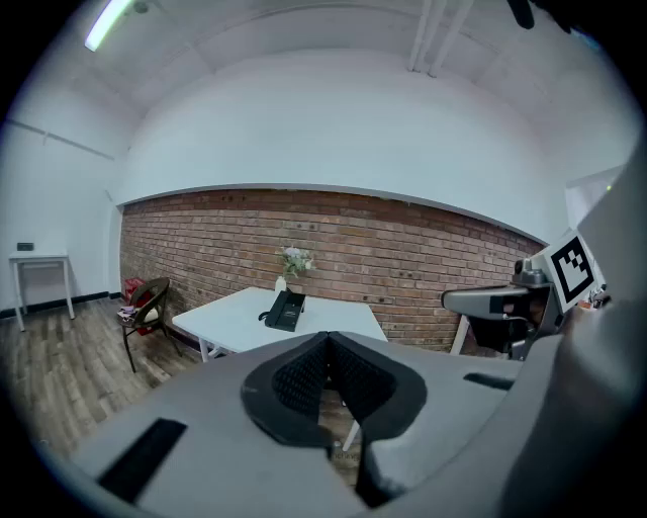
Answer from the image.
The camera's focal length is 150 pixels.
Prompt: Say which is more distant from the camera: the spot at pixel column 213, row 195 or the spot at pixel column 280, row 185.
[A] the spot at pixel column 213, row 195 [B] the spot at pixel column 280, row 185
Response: A

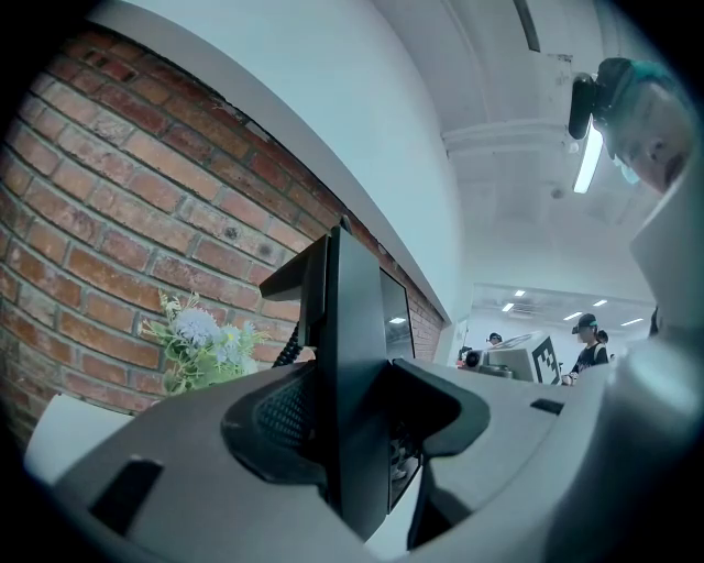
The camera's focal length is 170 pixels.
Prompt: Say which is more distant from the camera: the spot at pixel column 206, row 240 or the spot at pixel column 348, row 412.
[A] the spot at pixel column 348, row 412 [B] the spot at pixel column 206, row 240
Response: B

